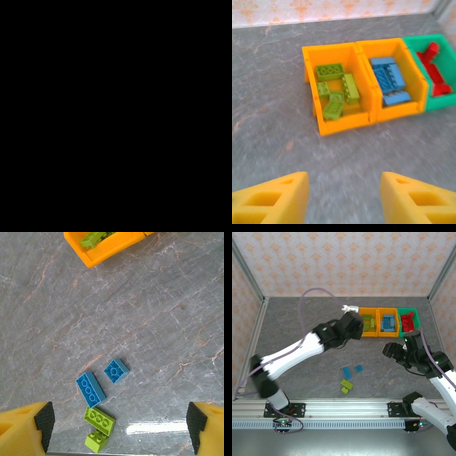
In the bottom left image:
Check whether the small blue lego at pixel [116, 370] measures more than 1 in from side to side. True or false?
true
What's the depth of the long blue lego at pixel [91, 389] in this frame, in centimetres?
The camera is 35.8 cm from the long blue lego at pixel [91, 389].
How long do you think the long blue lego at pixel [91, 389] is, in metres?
Estimated 0.065 m.
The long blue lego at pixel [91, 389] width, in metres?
Approximately 0.040 m.
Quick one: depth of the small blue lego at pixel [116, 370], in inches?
About 12.9 in from the camera.
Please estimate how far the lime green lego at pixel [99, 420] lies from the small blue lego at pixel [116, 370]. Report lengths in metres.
Roughly 0.115 m.
